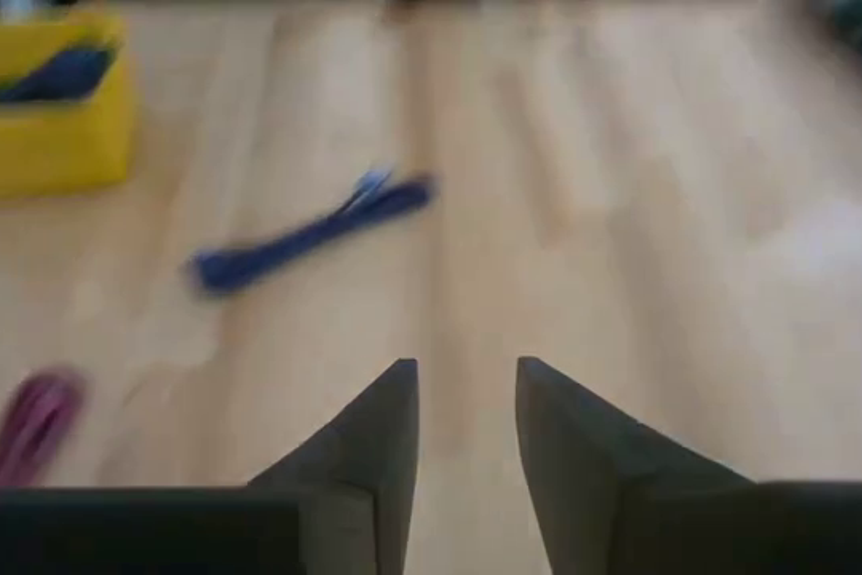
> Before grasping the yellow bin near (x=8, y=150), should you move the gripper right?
No.
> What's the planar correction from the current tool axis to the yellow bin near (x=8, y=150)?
Left: 10.7 inches, up: 1.0 inches.
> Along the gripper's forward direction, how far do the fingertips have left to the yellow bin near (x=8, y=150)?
9.3 inches.
